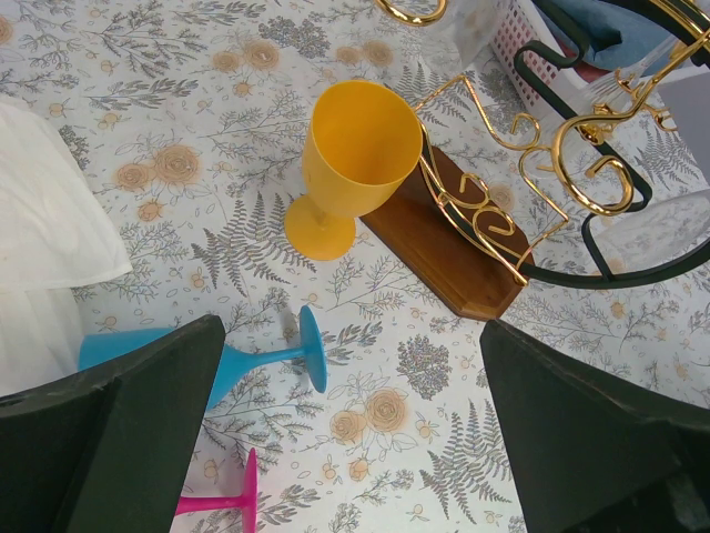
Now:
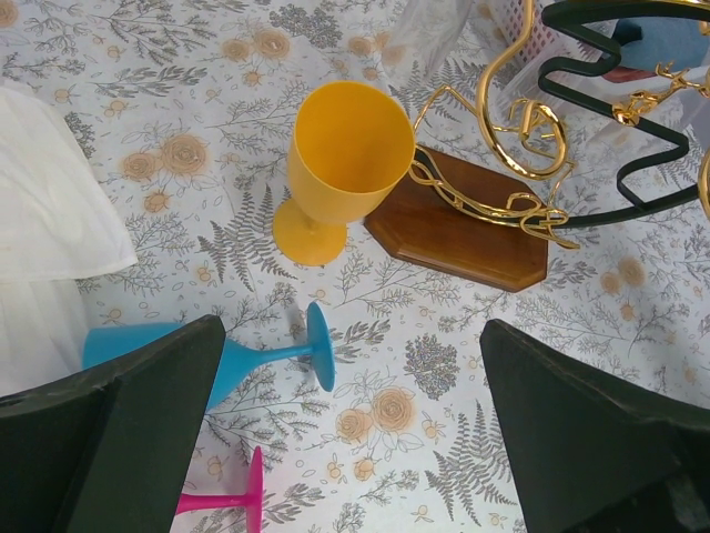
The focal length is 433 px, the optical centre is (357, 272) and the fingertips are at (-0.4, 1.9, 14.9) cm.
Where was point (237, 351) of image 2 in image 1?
[232, 355]
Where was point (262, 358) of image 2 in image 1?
[256, 361]
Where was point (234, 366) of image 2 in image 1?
[228, 370]
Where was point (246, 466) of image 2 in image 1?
[242, 469]
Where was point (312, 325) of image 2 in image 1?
[304, 329]
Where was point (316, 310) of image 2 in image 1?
[308, 314]
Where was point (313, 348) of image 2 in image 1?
[305, 350]
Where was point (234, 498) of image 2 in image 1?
[230, 499]
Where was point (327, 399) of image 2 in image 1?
[321, 401]
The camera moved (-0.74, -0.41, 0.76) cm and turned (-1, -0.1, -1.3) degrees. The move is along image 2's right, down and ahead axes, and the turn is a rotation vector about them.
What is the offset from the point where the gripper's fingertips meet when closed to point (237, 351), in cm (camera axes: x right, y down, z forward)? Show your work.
Same point in image 1: (232, 355)
Lens distortion: small
Without the rotation = (232, 355) rotated by (1, 0.1, 1.3) degrees = (231, 344)
Disparity in y = 344 − 351 = -7 px, too small to triangulate
Estimated depth ≈ 33.2 cm
Right of the camera = (x − centre x) × depth / focal length = (237 − 357) × 33.2 / 433 = -9.2 cm
Down from the camera = (y − centre y) × depth / focal length = (351 − 272) × 33.2 / 433 = 6.1 cm
From the fingertips = (right, down, depth) − fingertips = (-9.2, 6.1, 33.2) − (-0.4, 1.9, 14.9) = (-8.8, 4.2, 18.3) cm
Is that point where the fingertips would close? no
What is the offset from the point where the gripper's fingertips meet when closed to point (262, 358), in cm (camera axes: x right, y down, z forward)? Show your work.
Same point in image 1: (256, 361)
Lens distortion: small
Without the rotation = (256, 361) rotated by (1, 0.1, 1.3) degrees = (255, 351)
Disparity in x = 255 − 262 = -7 px, too small to triangulate
Estimated depth ≈ 34.1 cm
Right of the camera = (x − centre x) × depth / focal length = (262 − 357) × 34.1 / 433 = -7.5 cm
Down from the camera = (y − centre y) × depth / focal length = (358 − 272) × 34.1 / 433 = 6.8 cm
From the fingertips = (right, down, depth) − fingertips = (-7.5, 6.8, 34.1) − (-0.4, 1.9, 14.9) = (-7.1, 4.9, 19.2) cm
Is that point where the fingertips would close? no
